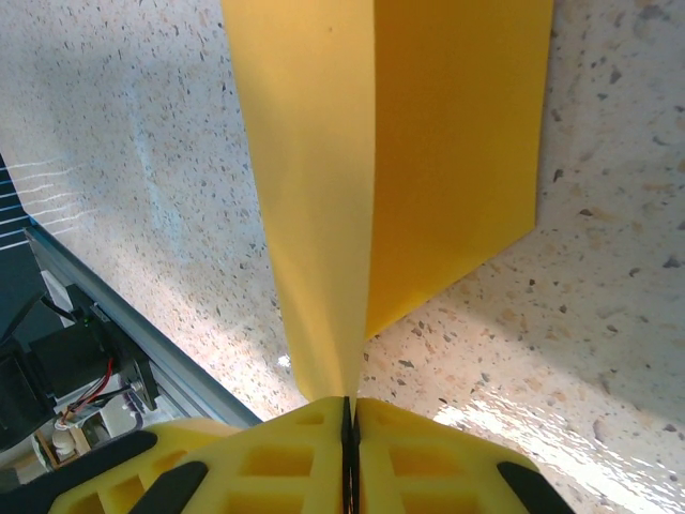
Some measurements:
Distance of the metal rail at (151, 338) from the lens?
(A) 206.7 centimetres (B) 62.9 centimetres (C) 34.7 centimetres (D) 114.1 centimetres
C
How far apart sideways are the gripper tips and the metal rail at (151, 338), and in what direction?
(A) 16.3 centimetres right (B) 16.3 centimetres left
B
